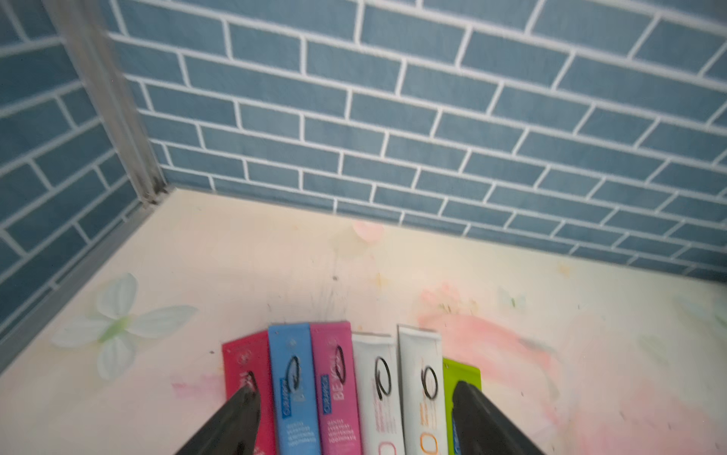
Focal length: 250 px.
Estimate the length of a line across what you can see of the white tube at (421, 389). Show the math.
Real size ≈ 4.2 cm
Endpoints: (402, 391), (443, 388)
Size in pixels = √((443 − 402)² + (391 − 388)²) = 41 px
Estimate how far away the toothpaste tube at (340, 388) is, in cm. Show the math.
Real size ≈ 3.5 cm
Endpoints: (316, 391), (355, 387)
Size in pixels = √((355 − 316)² + (391 − 387)²) = 39 px
Distance = focal length × real size ÷ size in pixels = 250 × 3.5 ÷ 39 = 22.4 cm
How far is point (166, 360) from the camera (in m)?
0.240
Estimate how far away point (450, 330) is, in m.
0.309
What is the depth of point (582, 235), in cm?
47.0
